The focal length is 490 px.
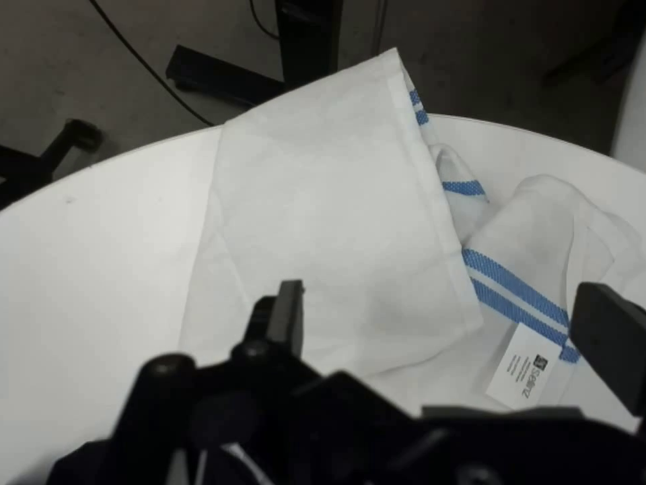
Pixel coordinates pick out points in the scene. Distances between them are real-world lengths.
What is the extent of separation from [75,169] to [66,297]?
923mm

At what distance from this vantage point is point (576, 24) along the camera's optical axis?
1133mm

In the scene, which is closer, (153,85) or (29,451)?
(29,451)

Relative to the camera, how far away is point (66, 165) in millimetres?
1146

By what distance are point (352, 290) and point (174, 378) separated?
215 mm

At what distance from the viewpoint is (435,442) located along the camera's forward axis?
7.9cm

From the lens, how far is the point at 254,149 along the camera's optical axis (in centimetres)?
32.6

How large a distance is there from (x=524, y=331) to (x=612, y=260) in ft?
0.254

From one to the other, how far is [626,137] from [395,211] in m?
0.486

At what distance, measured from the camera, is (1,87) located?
118.1 cm

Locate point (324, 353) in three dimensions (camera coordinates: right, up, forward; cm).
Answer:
(0.1, -7.0, 31.1)

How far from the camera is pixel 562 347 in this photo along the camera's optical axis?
1.023 ft

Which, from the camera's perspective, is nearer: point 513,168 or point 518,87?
point 513,168

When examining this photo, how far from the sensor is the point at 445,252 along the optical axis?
0.987ft

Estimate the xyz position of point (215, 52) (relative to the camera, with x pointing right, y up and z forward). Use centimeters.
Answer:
(-25.1, 44.7, 117.3)

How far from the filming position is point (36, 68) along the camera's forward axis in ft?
3.899

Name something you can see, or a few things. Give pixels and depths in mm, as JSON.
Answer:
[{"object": "flat white rectangular tag", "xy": [523, 366], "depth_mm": 311}]
